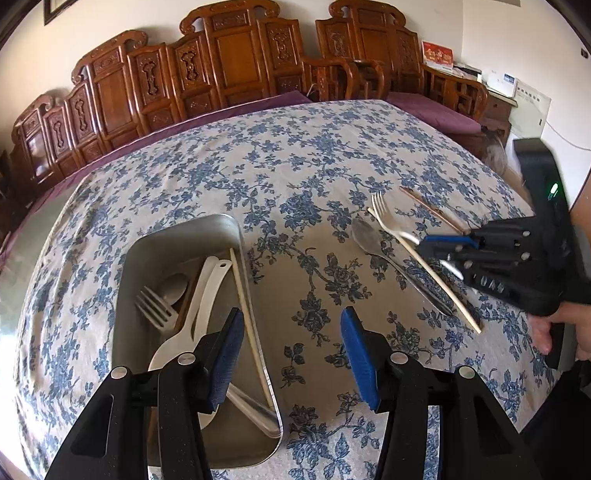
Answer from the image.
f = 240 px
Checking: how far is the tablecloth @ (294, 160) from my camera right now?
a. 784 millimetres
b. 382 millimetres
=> b
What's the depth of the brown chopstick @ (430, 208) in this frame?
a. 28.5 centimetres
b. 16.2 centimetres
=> a
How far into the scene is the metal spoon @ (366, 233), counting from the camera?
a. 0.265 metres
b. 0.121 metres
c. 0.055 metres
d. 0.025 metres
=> a
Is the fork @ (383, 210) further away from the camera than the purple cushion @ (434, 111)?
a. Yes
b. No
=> b
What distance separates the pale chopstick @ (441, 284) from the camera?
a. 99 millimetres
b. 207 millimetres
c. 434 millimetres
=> b
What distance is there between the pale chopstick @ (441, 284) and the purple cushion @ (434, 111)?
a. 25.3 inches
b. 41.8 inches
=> b
